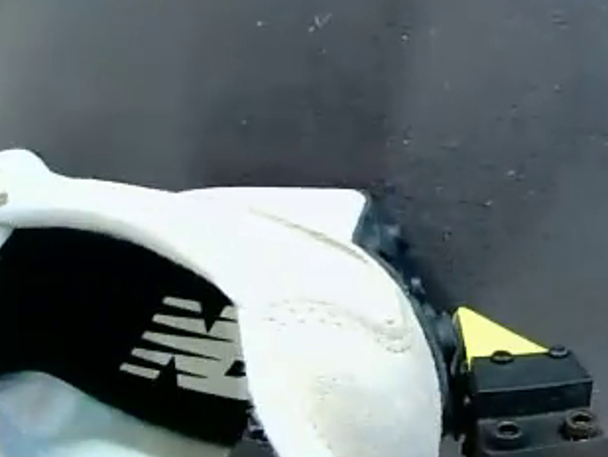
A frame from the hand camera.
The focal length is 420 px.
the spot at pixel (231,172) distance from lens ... 17.0 cm
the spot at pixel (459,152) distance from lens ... 14.1 cm
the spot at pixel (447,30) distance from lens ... 14.0 cm
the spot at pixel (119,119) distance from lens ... 19.0 cm
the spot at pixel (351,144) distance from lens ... 15.3 cm
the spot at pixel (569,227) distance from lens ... 12.9 cm
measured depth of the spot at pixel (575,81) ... 12.4 cm
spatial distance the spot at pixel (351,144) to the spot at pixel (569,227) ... 8.8 cm
